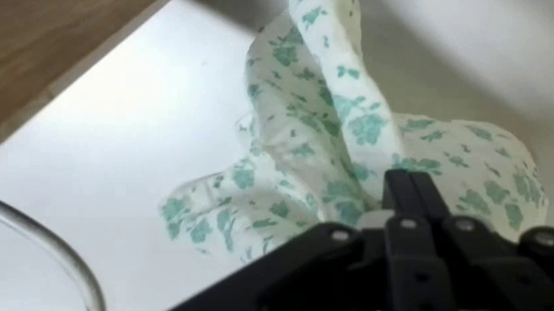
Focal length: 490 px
From the viewpoint of this shot, is the spot at (120,270) under 70 cm away? Reply YES or NO. YES
I want to know how far the spot at (34,290) is from the camera. In cm, please. Answer in a sentence. The camera is 35.2 cm from the spot at (34,290).
Please tell me the depth of the spot at (502,114) as seen from the camera. In cm, please. Tell me briefly. Around 30.5 cm.
Between the spot at (502,114) and the spot at (120,270), what's the distance? In cm, please. Tell me briefly. About 27.3 cm apart.
